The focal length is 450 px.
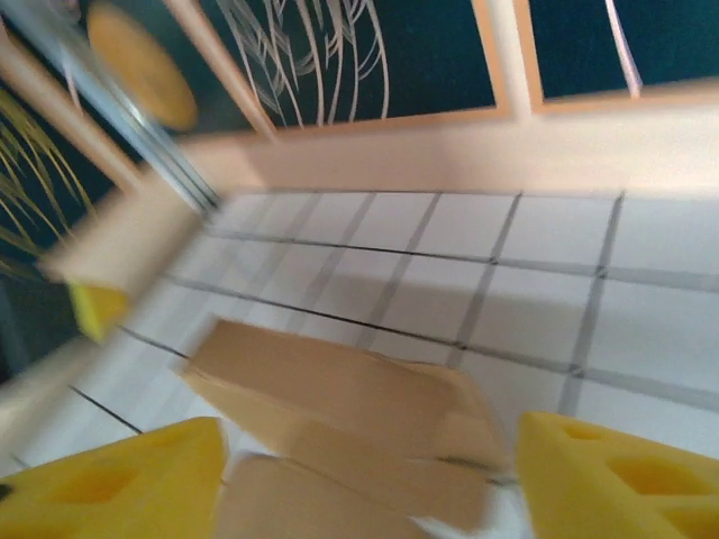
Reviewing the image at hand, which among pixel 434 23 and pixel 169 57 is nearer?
pixel 434 23

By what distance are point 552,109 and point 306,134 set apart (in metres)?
0.307

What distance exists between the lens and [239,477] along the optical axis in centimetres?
42.1

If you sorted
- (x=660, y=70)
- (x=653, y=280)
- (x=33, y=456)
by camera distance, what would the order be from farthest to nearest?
(x=33, y=456) → (x=653, y=280) → (x=660, y=70)

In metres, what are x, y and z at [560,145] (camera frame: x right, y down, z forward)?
(0.194, -0.124, 0.425)

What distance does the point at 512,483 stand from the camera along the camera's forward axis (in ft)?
1.055

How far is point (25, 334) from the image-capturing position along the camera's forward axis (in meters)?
0.221

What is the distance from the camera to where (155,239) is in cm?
79.1

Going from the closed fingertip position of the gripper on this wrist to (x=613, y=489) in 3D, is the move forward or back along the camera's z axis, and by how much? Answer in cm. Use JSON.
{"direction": "back", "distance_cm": 3.2}

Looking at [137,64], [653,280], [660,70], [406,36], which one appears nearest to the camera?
[660,70]

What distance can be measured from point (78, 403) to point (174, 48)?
49.4 cm

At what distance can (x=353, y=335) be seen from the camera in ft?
1.554

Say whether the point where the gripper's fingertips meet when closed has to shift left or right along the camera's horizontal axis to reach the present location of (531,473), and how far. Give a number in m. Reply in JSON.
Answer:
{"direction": "right", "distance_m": 0.032}

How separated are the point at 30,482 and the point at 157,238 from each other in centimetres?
79.9

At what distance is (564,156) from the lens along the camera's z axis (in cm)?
43.2

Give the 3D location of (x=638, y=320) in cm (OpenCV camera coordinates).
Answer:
(22.5, 3.7, 35.4)

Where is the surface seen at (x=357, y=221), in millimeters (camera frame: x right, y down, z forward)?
(-2, -70, 590)

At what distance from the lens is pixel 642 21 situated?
0.315 metres

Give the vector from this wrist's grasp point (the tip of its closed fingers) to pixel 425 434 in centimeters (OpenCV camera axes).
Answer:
(3.2, 4.8, 13.4)

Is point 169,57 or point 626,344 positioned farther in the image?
point 169,57

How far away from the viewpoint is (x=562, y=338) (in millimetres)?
373

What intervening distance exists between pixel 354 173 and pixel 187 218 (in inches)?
15.54

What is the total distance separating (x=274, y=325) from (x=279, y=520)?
0.724ft

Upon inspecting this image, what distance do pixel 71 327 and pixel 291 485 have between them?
9.54 inches

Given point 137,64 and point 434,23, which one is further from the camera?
point 137,64

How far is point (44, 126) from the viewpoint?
2.098 ft

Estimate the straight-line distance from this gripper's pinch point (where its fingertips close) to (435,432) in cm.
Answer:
14.7
